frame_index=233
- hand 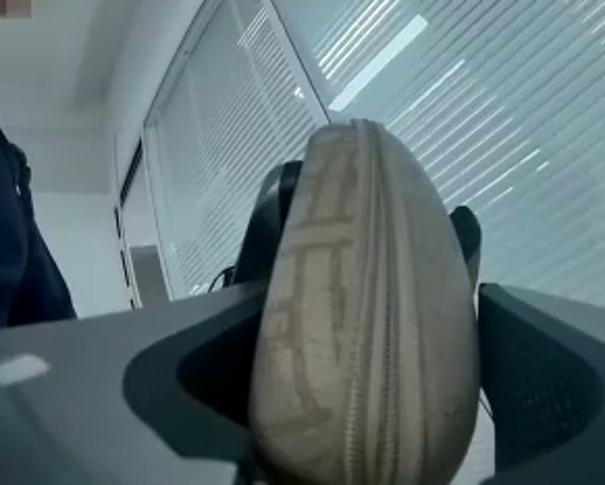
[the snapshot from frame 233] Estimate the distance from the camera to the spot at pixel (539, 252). 0.360 m
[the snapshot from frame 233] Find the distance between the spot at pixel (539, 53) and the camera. 0.290 m
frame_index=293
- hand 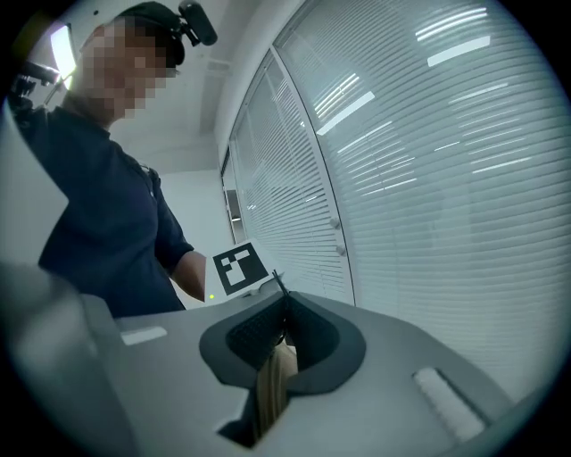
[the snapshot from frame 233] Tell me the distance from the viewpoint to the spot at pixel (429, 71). 0.427 m
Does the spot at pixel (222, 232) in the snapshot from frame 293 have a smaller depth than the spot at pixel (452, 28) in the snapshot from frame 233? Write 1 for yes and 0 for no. 0
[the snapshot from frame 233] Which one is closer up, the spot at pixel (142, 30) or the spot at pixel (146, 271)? the spot at pixel (142, 30)
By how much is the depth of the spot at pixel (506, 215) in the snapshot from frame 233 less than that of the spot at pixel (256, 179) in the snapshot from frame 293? 0.592 m
